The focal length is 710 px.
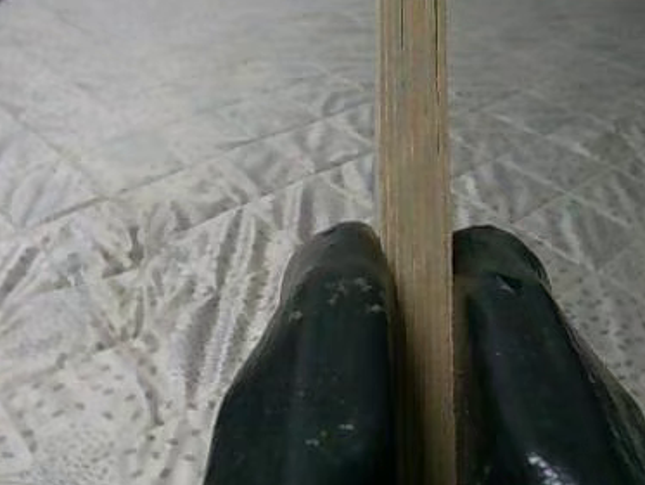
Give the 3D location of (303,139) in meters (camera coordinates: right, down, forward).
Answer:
(-0.022, -0.121, 0.822)

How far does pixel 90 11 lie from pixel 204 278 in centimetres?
67.2

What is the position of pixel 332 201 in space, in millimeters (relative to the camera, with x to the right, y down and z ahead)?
(11, -42, 727)

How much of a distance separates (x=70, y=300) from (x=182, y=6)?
26.76 inches

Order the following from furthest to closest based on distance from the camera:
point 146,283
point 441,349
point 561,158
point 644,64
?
point 644,64 > point 561,158 > point 146,283 > point 441,349

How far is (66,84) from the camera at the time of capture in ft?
3.007

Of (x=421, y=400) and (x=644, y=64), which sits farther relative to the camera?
(x=644, y=64)

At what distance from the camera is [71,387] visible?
1.765 ft

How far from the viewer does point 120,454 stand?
49.3cm

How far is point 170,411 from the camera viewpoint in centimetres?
52.2

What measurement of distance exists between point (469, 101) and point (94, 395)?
60.0cm

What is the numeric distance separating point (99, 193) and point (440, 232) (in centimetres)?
69.9

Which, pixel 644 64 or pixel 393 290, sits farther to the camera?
pixel 644 64

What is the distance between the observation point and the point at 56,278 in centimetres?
63.1

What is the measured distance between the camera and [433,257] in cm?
7.7

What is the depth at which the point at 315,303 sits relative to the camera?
0.072 m

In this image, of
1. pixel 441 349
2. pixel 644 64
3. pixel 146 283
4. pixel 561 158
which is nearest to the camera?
pixel 441 349

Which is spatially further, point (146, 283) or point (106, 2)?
point (106, 2)

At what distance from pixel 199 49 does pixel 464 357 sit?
995mm

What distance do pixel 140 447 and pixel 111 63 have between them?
63.0 cm

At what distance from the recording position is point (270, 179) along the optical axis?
0.756m

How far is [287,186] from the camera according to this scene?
0.745m

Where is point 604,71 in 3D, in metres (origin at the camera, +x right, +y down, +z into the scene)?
(0.406, -0.246, 0.984)
